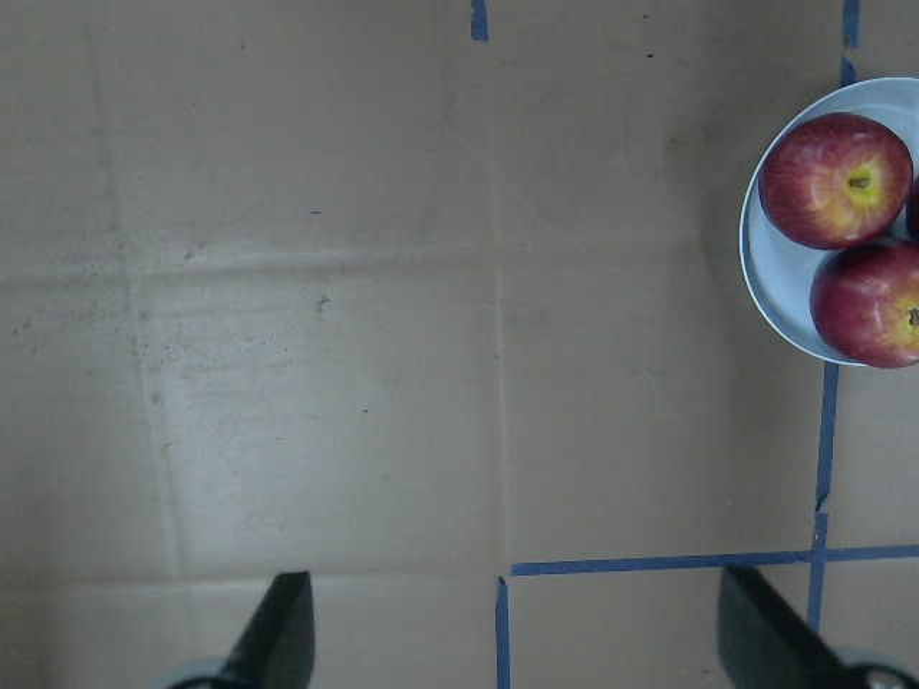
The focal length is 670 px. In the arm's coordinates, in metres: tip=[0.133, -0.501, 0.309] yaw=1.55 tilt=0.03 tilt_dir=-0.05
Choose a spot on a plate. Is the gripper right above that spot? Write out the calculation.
Plate: at (780, 266)
Where the gripper would land: (483, 370)
Error right in the picture: about 0.197 m
Error up in the picture: about 0.068 m
Picture right, in the arm's axes = (cos(yaw), sin(yaw)) = (cos(1.55), sin(1.55)) = (0.021, 1.000)
Picture up, in the arm's axes = (-sin(yaw), cos(yaw)) = (-1.000, 0.021)
Move = error right * picture right + error up * picture up = 0.197 * (0.021, 1.000) + 0.068 * (-1.000, 0.021) = (-0.064, 0.198) m
New position = tip + move = (0.133, -0.501) + (-0.064, 0.198) = (0.069, -0.303) m
Length of the move = sqrt((-0.064)^2 + 0.198^2) = 0.208 m
Lined up (within 0.02 m)? 0.208 >= 0.02, so no
